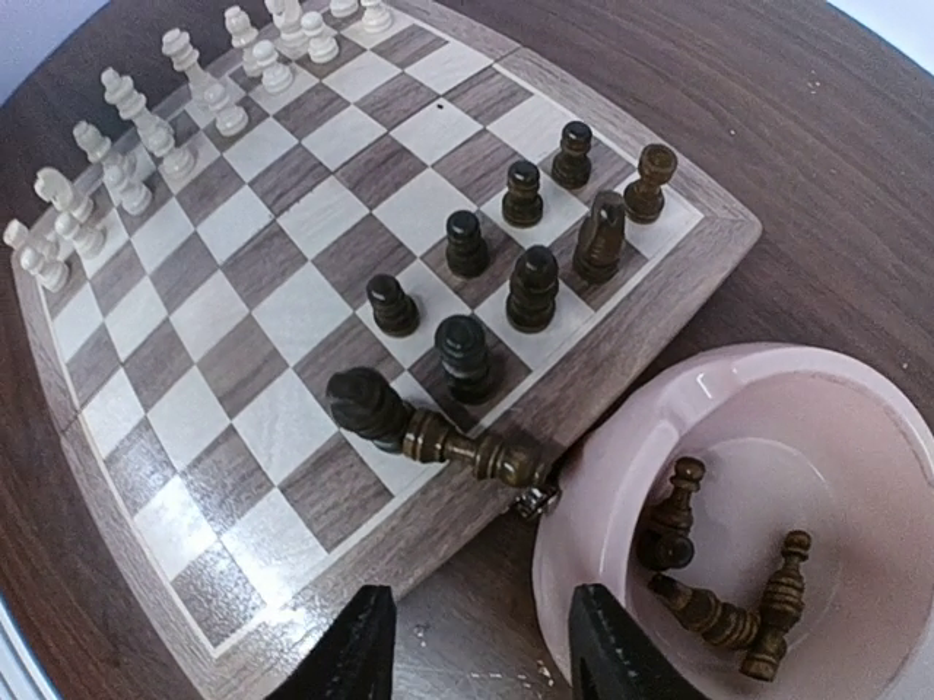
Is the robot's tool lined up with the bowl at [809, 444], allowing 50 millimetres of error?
No
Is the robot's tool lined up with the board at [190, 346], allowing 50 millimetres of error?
No
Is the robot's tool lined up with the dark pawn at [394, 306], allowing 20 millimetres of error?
No
